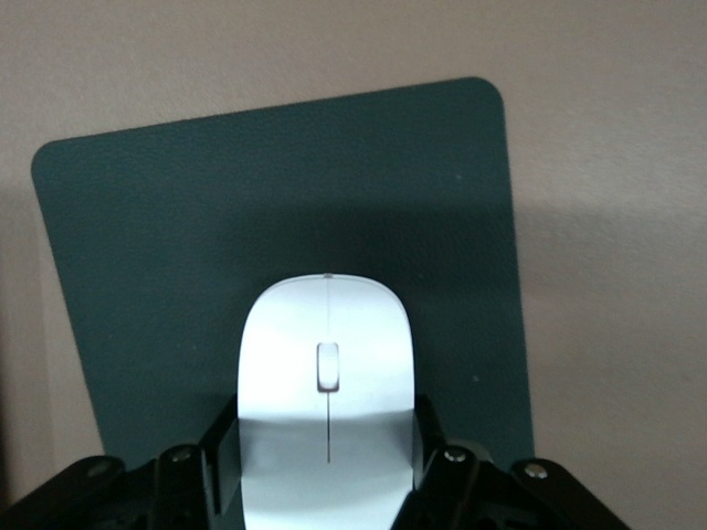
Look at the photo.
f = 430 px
If I'm looking through this camera, how far away is the surface at (608, 195)?

Its depth is about 14.9 cm.

How far is the white mouse at (328, 364) from where the picture was taken?

Maybe 13.6 cm.

Estimate the distance between the camera and the surface at (252, 247).

I'd say 14.7 cm.

